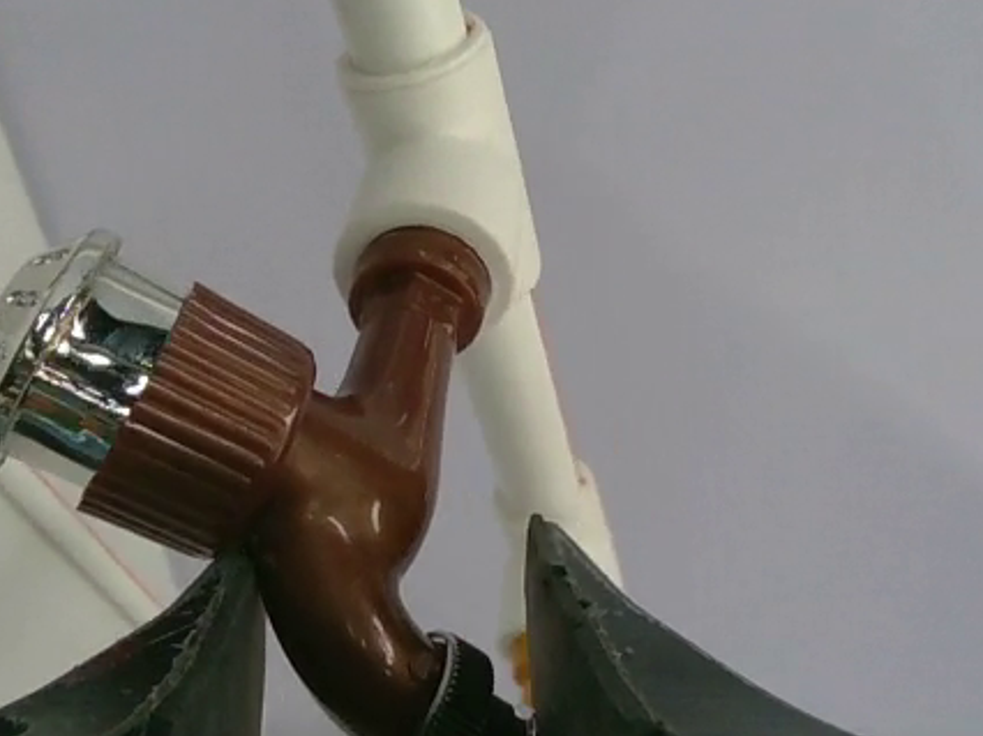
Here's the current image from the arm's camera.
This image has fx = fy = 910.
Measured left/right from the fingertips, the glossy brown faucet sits 0.9 inches to the left.
